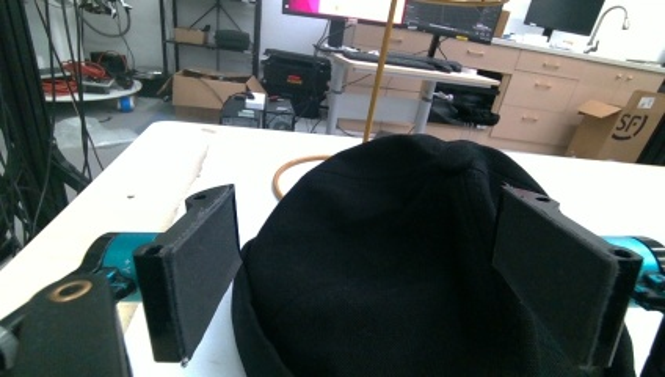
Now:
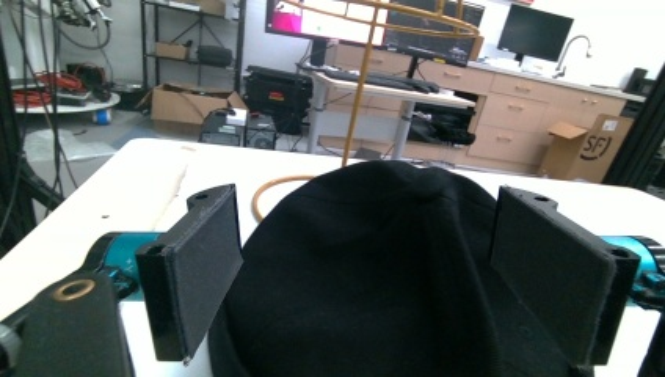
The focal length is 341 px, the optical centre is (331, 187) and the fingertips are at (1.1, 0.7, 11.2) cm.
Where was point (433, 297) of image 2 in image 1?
[461, 272]
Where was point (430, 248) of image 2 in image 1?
[458, 222]
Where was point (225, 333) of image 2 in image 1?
[248, 307]
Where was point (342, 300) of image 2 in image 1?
[366, 276]
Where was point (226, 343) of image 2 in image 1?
[250, 316]
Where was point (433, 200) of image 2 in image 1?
[462, 172]
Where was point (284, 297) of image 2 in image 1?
[307, 273]
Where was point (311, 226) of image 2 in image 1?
[333, 202]
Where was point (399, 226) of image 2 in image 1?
[425, 201]
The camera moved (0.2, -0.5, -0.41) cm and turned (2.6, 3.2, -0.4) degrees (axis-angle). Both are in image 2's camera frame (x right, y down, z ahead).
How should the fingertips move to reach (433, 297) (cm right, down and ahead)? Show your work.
In image 1: (461, 272)
Lens distortion: small
Corrected for the turn = (461, 272) rotated by (-2.6, -3.2, 0.4) degrees = (440, 288)
Disparity in y = 288 - 297 = -9 px, too small to triangulate
Estimated depth ≈ 13.8 cm
Right of the camera = (x - centre x) * depth / focal length = (433 - 331) * 13.8 / 341 = 4.1 cm
Down from the camera = (y - centre y) * depth / focal length = (297 - 187) * 13.8 / 341 = 4.5 cm
Offset = (right, down, depth) - fingertips = (4.1, 4.5, 13.8) - (1.1, 0.7, 11.2) = (3.0, 3.8, 2.6) cm
Between the fingers? no
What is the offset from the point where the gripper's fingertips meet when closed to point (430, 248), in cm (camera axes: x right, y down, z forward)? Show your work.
In image 1: (458, 222)
Lens distortion: small
Corrected for the turn = (458, 222) rotated by (-2.6, -3.2, 0.4) degrees = (437, 238)
Disparity in y = 238 - 248 = -10 px
Pixels from centre = 238 - 187 = 51 px
Depth = (focal length * move down - pixels from centre * move ahead) / disparity = (341 * (-0.5) - 51 * (-0.41)) / (-10) = (-170.5 - (-20.91)) / (-10) = -149.59 / (-10) = 15.0 cm
Right of the camera = (x - centre x) * depth / focal length = (430 - 331) * 15.0 / 341 = 4.4 cm
Down from the camera = (y - centre y) * depth / focal length = (248 - 187) * 15.0 / 341 = 2.7 cm
Offset = (right, down, depth) - fingertips = (4.4, 2.7, 15.0) - (1.1, 0.7, 11.2) = (3.3, 2.0, 3.8) cm
Between the fingers? no
